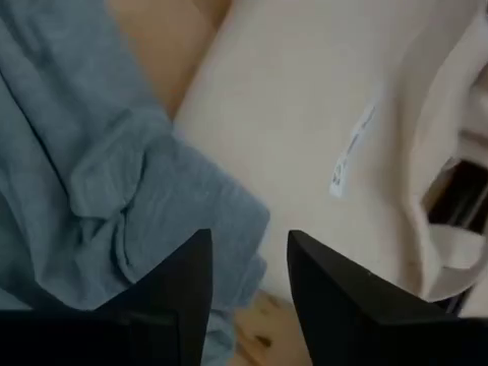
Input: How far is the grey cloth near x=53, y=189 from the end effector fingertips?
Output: About 3.7 inches.
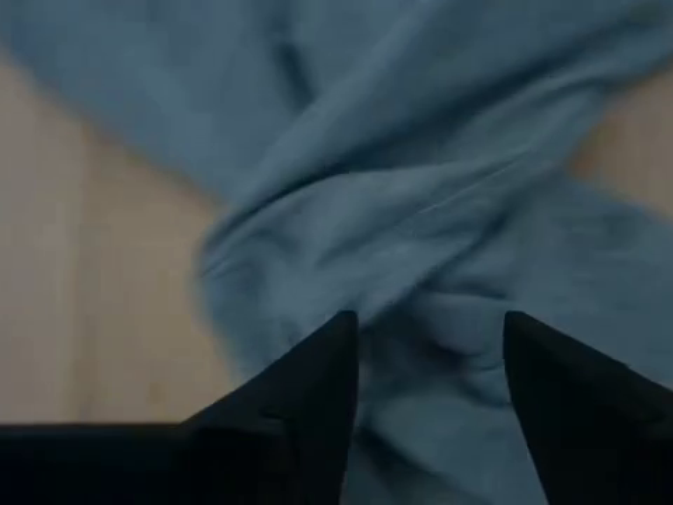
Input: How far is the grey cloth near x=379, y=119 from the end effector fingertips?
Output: About 3.1 inches.
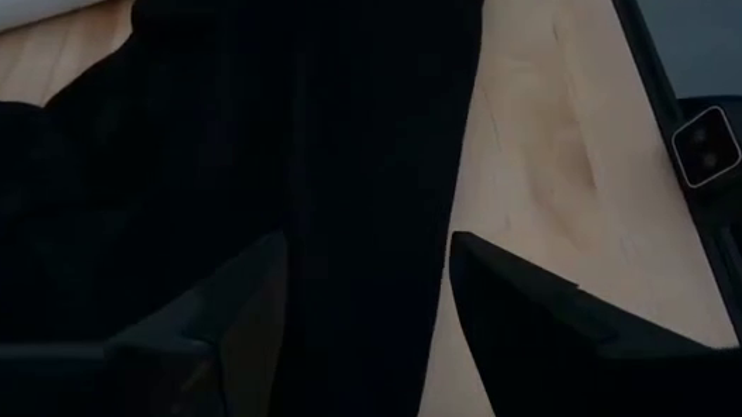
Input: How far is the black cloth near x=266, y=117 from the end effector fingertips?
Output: About 10.6 inches.
